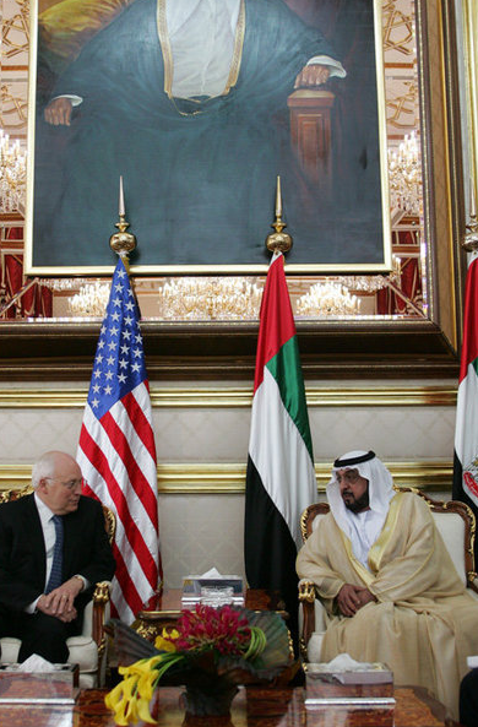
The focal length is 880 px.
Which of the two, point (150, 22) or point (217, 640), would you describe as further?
point (150, 22)

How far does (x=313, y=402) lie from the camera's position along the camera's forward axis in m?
5.01

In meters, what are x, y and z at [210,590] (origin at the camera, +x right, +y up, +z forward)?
(-0.12, -0.97, 3.74)

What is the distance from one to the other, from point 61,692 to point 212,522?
2.31 m

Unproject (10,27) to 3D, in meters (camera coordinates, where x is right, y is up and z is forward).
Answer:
(-1.40, 2.06, 5.31)

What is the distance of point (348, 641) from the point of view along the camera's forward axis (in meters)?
3.56

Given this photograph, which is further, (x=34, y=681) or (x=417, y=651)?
(x=417, y=651)

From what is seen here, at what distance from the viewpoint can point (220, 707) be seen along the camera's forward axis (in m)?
2.55

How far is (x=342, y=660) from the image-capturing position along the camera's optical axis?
109 inches

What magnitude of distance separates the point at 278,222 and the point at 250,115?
2.30ft

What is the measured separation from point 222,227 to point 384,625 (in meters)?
2.57

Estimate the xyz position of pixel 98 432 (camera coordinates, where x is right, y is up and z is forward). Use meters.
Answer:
(-0.75, -0.37, 4.67)

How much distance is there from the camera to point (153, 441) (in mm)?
4781

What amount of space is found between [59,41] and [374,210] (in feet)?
7.16

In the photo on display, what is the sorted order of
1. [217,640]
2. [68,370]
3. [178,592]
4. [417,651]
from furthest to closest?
[68,370]
[178,592]
[417,651]
[217,640]

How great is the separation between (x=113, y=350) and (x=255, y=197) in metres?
1.27

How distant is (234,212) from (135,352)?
3.47ft

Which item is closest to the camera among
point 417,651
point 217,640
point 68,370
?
point 217,640

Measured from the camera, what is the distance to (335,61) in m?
5.33

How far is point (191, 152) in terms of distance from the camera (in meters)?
5.22

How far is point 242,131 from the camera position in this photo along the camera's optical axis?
17.2ft

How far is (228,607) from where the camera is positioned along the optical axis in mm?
2617

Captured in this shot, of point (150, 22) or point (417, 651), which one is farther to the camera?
point (150, 22)
